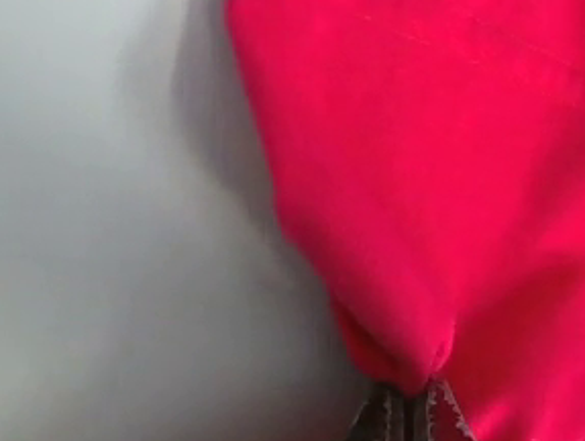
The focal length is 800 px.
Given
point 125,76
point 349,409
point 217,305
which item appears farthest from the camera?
point 349,409

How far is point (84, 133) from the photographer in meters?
0.105

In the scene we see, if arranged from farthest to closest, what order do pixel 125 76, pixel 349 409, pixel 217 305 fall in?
pixel 349 409 > pixel 217 305 > pixel 125 76

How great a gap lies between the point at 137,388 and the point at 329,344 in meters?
0.035

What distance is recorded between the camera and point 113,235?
0.372 ft

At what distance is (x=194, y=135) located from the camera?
0.113 m

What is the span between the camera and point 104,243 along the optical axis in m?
0.113

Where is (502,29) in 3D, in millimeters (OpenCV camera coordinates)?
(36, -32, 135)

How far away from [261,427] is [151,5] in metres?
0.075

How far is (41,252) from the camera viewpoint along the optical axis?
0.109 metres

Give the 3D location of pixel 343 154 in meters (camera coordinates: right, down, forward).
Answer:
(0.008, -0.010, 0.126)

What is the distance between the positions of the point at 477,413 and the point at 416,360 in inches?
1.17

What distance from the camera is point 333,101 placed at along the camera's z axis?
122 mm

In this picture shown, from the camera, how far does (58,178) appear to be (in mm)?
106

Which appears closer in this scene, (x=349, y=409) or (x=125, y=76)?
(x=125, y=76)

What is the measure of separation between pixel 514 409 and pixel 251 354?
64 mm

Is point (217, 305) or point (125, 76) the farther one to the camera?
point (217, 305)

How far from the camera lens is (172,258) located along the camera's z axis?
12.0 centimetres

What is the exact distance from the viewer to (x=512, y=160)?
148mm

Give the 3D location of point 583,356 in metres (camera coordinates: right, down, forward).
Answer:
(0.065, 0.030, 0.170)

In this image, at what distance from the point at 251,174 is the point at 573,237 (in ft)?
0.254

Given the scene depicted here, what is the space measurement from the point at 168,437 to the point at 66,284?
3.5cm
